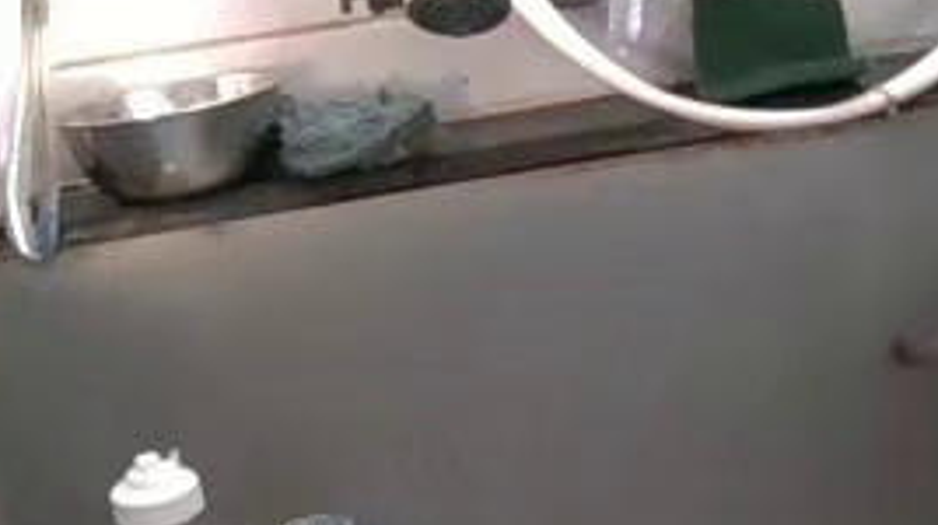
Operator: To reach the steel bowl @ column 148, row 138 from the image centre, should the gripper move towards or away from the image's left edge?
Robot: towards
Operator: Is a small rightward camera yaw a good way to centre the steel bowl @ column 148, row 138?
Robot: no
